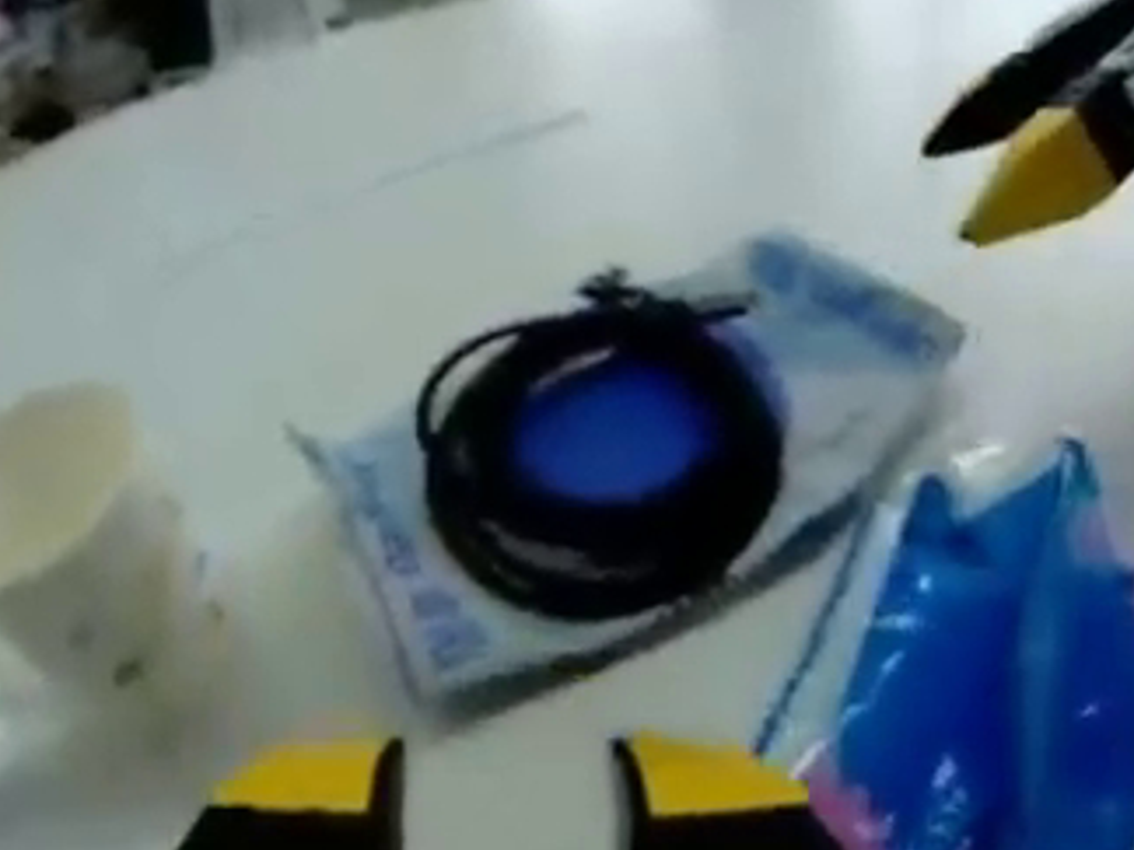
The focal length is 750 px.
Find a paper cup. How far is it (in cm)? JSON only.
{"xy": [57, 540], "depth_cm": 13.9}
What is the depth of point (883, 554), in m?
0.182
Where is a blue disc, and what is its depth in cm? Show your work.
Position in the image: (617, 428)
Edges: (520, 468), (697, 402)
Size in the image = √((697 − 520)² + (468 − 402)²) = 189 px
True size ≈ 6.0 cm
Distance from the camera = focal length × true size / size in the image = 750 × 6.0 / 189 = 23.8 cm
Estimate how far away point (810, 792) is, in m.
0.138
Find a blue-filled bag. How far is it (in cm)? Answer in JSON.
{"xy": [981, 767], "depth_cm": 12.1}
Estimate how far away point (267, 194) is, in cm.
46.8
